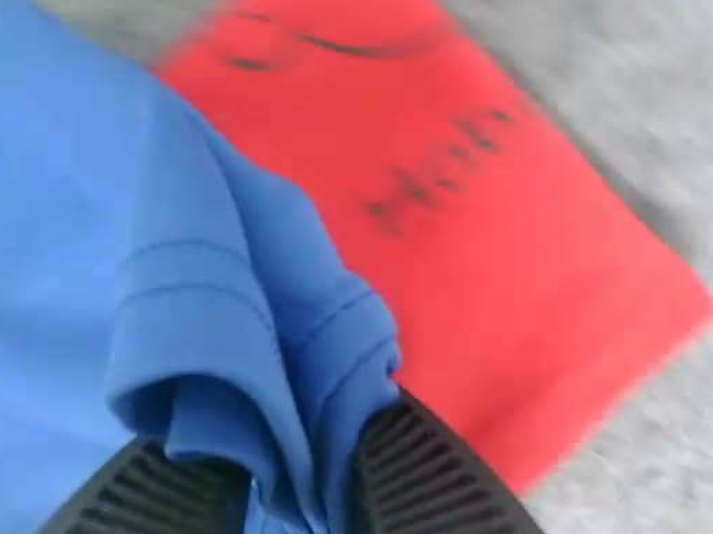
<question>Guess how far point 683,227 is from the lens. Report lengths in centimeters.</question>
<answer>Looks like 20.1 cm.</answer>
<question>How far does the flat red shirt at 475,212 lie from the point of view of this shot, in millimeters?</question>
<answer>I'd say 186 mm.</answer>
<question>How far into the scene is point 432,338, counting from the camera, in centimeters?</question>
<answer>I'd say 18.8 cm.</answer>
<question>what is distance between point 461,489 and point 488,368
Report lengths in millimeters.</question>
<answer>Around 101 mm, point to point.</answer>
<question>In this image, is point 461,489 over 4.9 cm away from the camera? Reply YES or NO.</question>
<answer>YES.</answer>
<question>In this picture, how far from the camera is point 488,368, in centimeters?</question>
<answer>Estimated at 18.9 cm.</answer>
